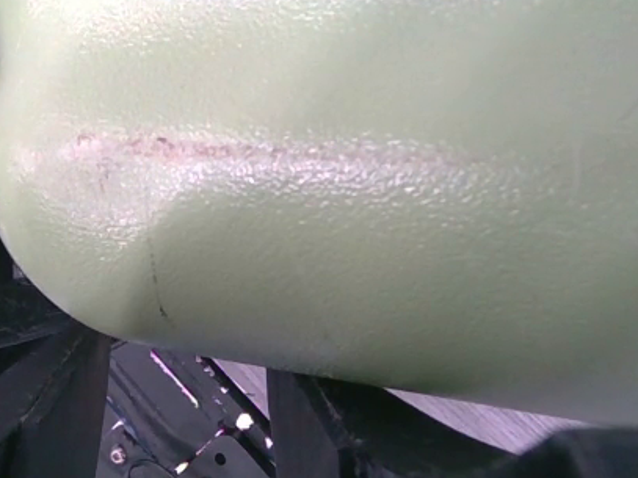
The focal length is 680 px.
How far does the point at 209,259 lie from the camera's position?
81 mm

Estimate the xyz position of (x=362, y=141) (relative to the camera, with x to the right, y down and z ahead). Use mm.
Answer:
(4, -10, 74)

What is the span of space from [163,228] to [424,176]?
0.100 ft

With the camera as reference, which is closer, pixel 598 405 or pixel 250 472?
pixel 598 405

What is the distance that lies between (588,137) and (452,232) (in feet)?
0.051

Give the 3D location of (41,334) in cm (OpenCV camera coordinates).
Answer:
(-7.5, 2.6, 17.4)

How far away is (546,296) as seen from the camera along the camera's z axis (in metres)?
0.077

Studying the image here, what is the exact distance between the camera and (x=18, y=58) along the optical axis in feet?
0.289

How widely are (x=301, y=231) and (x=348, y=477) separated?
2.7 centimetres

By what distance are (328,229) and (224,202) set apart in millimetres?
12

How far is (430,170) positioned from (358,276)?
0.048 feet

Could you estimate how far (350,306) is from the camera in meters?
0.082

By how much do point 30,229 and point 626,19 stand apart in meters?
0.072

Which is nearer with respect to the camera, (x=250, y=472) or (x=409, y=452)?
(x=409, y=452)

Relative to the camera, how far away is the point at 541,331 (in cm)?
7.9

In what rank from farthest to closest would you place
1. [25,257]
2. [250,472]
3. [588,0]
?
[250,472], [25,257], [588,0]

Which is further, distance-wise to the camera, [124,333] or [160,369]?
[160,369]

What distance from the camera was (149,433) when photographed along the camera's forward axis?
36.0 cm

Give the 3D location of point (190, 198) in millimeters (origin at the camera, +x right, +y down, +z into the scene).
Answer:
(-15, -5, 79)

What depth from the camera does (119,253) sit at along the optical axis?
8.2cm

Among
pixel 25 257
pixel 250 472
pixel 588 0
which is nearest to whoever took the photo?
pixel 588 0

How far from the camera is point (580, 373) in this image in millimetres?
82

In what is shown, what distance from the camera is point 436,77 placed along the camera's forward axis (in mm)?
72
